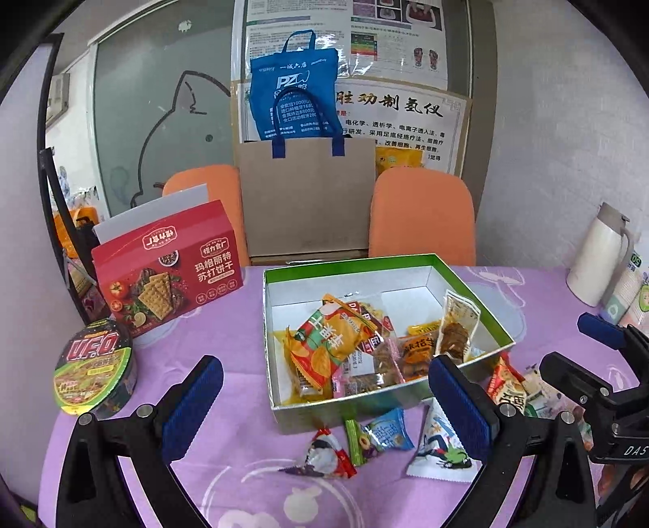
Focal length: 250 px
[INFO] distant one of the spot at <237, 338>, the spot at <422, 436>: The spot at <237, 338>.
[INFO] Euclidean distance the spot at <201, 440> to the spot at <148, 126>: 1236 mm.
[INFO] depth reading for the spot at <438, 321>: 355 mm.
